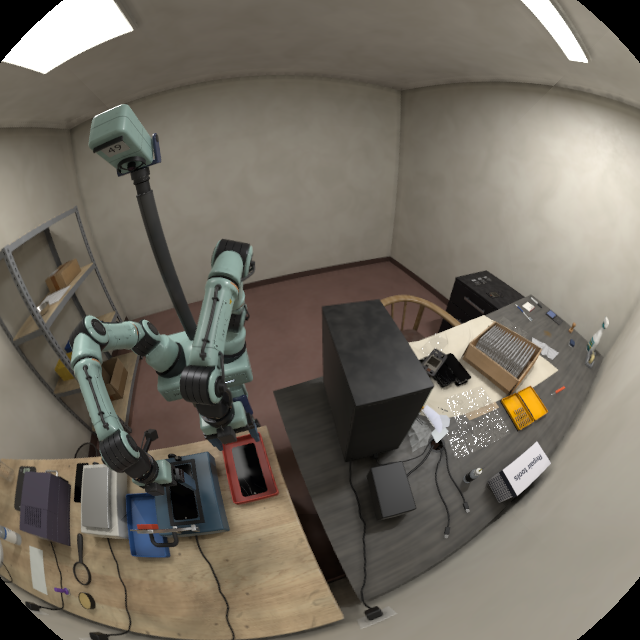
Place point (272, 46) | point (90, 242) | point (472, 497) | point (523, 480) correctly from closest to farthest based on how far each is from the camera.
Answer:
point (523, 480) → point (472, 497) → point (272, 46) → point (90, 242)

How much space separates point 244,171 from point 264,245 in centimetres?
90.3

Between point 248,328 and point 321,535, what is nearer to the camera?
point 321,535

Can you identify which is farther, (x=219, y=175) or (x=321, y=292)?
(x=321, y=292)

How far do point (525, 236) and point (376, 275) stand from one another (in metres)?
1.98

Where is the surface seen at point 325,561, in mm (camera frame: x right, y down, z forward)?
(29, 1293, 875)

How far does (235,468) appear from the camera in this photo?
0.59 metres

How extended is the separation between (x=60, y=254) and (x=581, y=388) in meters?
3.85

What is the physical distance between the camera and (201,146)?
183.2cm

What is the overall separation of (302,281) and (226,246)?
262.7 cm

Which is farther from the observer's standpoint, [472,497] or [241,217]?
[241,217]

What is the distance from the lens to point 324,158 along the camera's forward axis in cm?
236.5

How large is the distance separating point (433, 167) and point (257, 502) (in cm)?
307.8

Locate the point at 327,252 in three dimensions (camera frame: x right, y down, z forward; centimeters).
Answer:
(9.7, -87.4, 312.4)

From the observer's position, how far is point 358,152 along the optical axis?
243.2 centimetres

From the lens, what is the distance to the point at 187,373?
0.36 meters

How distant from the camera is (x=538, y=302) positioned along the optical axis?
1.41 meters

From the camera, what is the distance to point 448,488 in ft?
1.95

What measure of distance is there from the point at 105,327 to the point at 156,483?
0.41 meters

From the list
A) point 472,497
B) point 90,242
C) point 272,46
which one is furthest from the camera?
point 90,242

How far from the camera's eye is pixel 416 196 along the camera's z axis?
8.543 feet

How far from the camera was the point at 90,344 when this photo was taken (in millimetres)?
375

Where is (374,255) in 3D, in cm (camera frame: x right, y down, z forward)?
(78.4, -92.8, 342.0)
